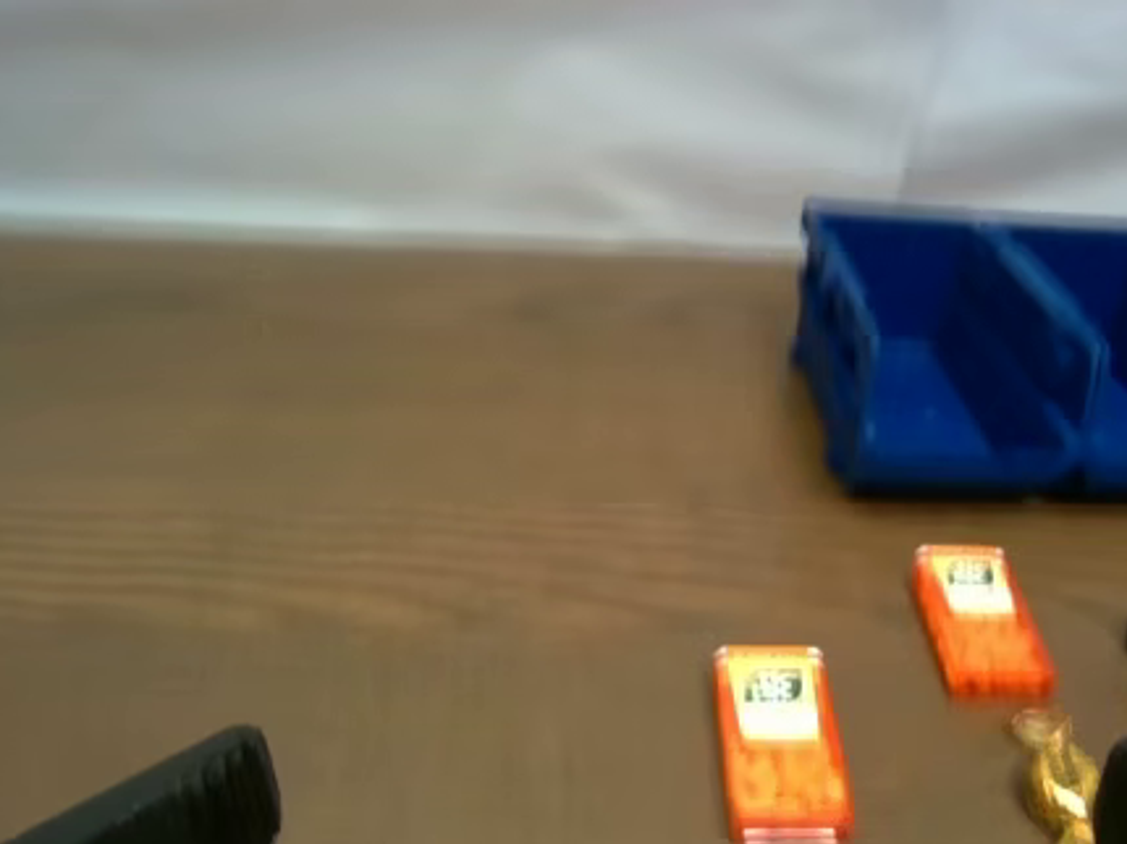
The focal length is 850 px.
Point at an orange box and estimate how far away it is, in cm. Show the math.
Position in the image: (784, 748)
Opposite edges: (721, 752), (839, 740)
Size in pixels = √((839 − 721)² + (752 − 740)²) = 119 px
Actual size ≈ 3.9 cm
Distance from the camera = focal length × actual size ÷ size in pixels = 850 × 3.9 ÷ 119 = 27.9 cm
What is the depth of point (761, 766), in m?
0.267
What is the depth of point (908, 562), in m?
0.362
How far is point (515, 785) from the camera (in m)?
0.268
